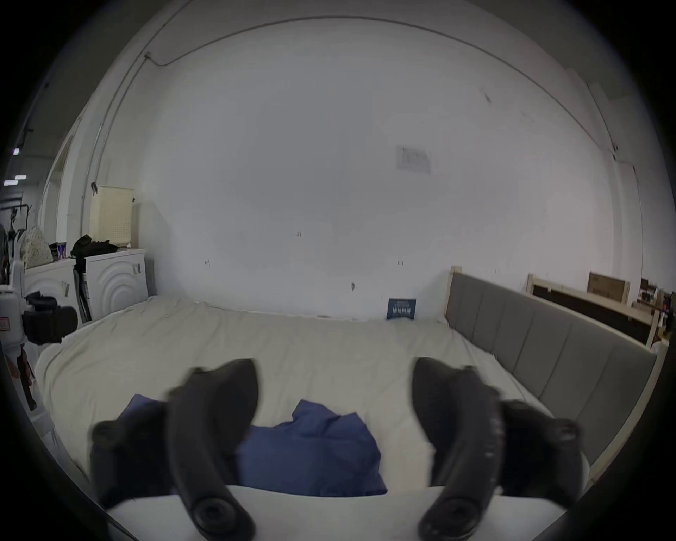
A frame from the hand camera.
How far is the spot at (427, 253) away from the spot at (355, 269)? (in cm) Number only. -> 45.2
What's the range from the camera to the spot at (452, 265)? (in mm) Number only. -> 1119
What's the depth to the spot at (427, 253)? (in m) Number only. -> 1.131
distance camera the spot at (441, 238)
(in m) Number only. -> 1.116
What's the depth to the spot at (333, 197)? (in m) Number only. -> 1.097
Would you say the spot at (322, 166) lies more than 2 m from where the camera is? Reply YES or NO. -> NO
